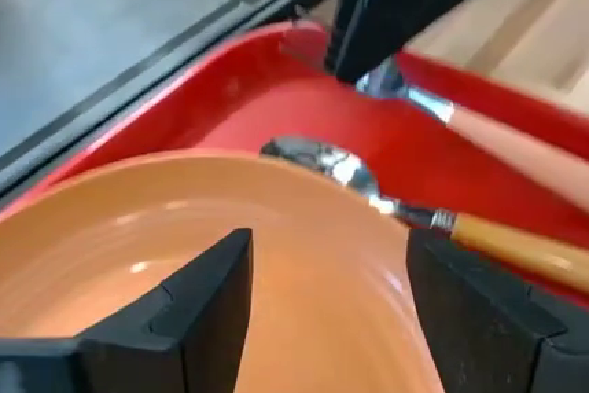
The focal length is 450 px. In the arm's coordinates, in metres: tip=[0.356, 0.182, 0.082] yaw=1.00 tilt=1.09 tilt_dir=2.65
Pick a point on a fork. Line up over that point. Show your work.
Fork: at (567, 183)
Where the gripper would land: (352, 367)
Error right in the image ≈ 0.108 m
Error up in the image ≈ 0.076 m
Image right, in the arm's axes = (cos(yaw), sin(yaw)) = (cos(1.00), sin(1.00)) = (0.540, 0.841)
Image up, in the arm's axes = (-sin(yaw), cos(yaw)) = (-0.841, 0.540)
Move = error right * image right + error up * image up = 0.108 * (0.540, 0.841) + 0.076 * (-0.841, 0.540) = (-0.006, 0.132) m
Goal = tip + move = (0.356, 0.182) + (-0.006, 0.132) = (0.350, 0.314) m
Distance to move = sqrt((-0.006)^2 + 0.132^2) = 0.132 m
Lined up before the move (within 0.02 m)? 0.132 >= 0.02, so no
